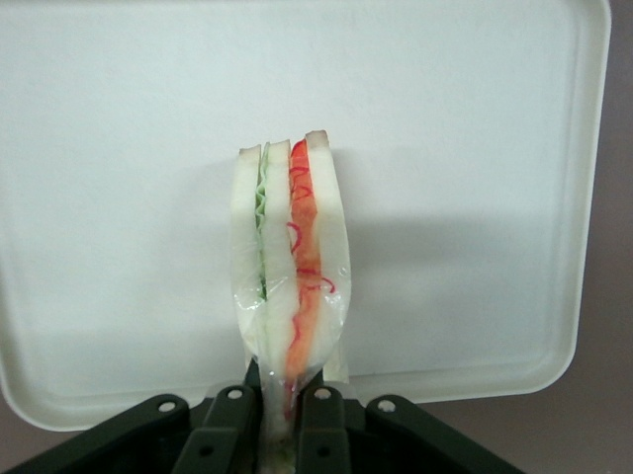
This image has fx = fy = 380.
**Question:** Identify whichever of the spot at x=412, y=37 and the spot at x=518, y=392 lies farther from the camera.
**Answer:** The spot at x=518, y=392

**Question:** The spot at x=518, y=392 is how far from the spot at x=388, y=244 in centimeters? A rough figure will do.
**Answer:** ~15 cm

**Question:** How far from the spot at x=412, y=37 is the spot at x=125, y=169 in centimeters? A rough figure will do.
**Answer:** ~19 cm

**Question:** The spot at x=308, y=226 is how far from the camera in centimeters? A rough figure will do.
**Answer:** ~15 cm

